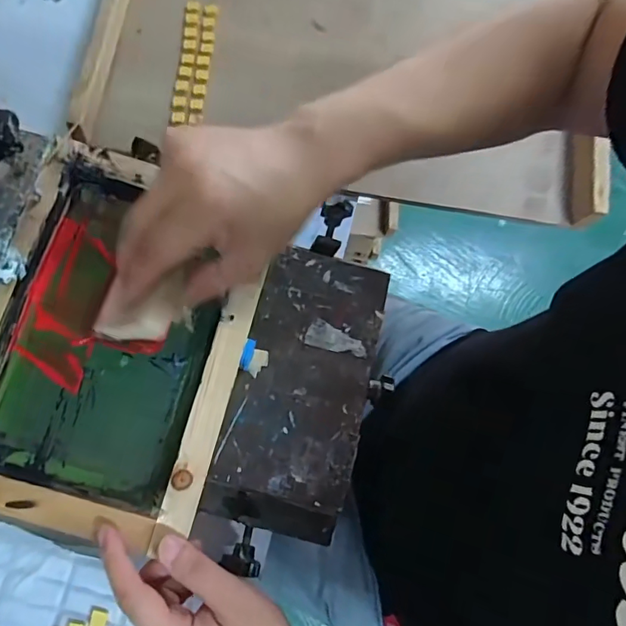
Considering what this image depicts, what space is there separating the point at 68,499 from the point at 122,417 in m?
0.075

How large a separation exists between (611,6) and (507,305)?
40.13 inches

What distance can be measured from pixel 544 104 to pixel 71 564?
51.6 centimetres

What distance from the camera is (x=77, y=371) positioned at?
34.1cm

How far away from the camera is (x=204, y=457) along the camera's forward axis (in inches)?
12.60

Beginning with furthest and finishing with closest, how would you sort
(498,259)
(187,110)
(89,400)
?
(498,259) → (187,110) → (89,400)

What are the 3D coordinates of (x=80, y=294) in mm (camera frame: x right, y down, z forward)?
(-200, -15, 368)

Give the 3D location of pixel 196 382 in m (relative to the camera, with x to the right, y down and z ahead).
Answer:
(-0.099, 0.059, 0.365)

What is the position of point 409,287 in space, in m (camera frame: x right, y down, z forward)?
(0.234, -0.051, 1.293)

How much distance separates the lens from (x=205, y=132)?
292mm

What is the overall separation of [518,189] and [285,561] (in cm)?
49.4

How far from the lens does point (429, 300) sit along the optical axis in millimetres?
1297

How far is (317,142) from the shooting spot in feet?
1.016

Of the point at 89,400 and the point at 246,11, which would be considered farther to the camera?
the point at 246,11

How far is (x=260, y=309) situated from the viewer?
432mm

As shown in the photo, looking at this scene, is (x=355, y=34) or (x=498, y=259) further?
(x=498, y=259)

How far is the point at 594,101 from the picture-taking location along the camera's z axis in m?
0.388

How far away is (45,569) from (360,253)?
2.970 feet

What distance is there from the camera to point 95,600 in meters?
0.333

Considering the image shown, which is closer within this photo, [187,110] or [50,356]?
[50,356]

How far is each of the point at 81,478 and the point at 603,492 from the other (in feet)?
1.065

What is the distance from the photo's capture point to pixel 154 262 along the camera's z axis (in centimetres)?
27.3

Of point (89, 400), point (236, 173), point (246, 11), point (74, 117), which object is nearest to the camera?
point (236, 173)
